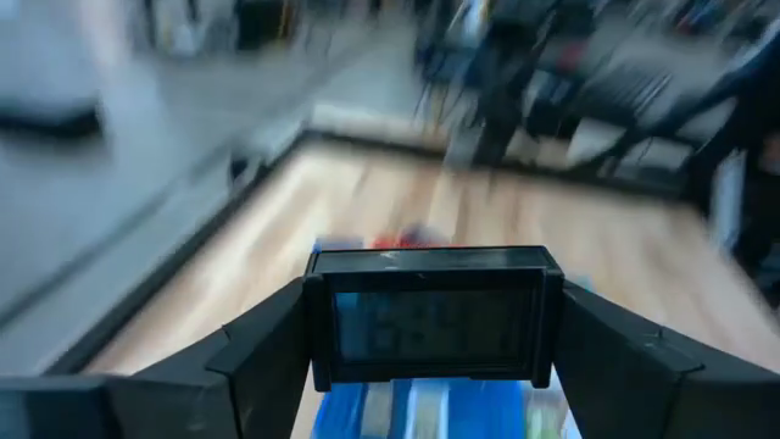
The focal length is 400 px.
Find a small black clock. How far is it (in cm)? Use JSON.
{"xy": [429, 320], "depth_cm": 9.2}
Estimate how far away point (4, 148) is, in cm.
238.2
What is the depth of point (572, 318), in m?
0.087
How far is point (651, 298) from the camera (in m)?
0.501
